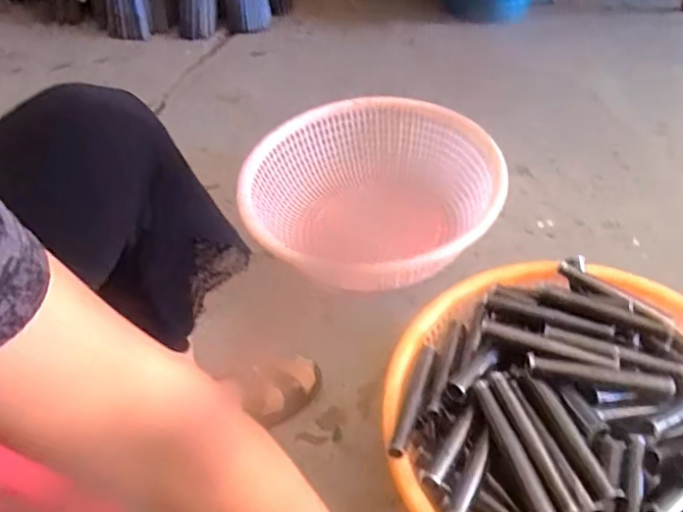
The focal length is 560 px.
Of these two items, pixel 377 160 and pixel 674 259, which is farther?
pixel 377 160

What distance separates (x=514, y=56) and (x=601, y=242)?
0.684m

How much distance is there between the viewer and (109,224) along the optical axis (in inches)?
17.97

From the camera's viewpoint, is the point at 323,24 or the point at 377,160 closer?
the point at 377,160

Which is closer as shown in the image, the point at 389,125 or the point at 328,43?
the point at 389,125

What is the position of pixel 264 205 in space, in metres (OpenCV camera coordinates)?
(-0.123, -0.081, 0.922)

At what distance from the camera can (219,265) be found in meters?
0.551

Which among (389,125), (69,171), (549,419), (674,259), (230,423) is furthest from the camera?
(389,125)

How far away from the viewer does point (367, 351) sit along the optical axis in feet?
2.633

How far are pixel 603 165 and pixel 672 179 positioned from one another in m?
0.132

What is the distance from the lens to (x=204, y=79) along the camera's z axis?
4.603ft

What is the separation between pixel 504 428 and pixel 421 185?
524 mm

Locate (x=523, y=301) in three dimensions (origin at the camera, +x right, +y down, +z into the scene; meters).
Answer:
(0.221, 0.056, 0.673)

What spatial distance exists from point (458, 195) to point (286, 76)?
26.76 inches

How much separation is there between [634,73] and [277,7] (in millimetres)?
915

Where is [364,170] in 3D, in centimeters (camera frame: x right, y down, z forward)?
(4.3, -15.7, 103.1)

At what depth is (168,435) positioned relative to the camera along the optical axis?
0.321 m

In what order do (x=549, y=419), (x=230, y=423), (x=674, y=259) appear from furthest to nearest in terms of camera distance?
1. (x=674, y=259)
2. (x=549, y=419)
3. (x=230, y=423)

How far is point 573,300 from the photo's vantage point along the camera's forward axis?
64.2 cm

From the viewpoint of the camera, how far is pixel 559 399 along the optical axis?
0.568 metres

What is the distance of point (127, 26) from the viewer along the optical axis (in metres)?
1.517

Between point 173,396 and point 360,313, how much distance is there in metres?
0.553

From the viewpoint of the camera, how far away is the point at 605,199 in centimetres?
94.6
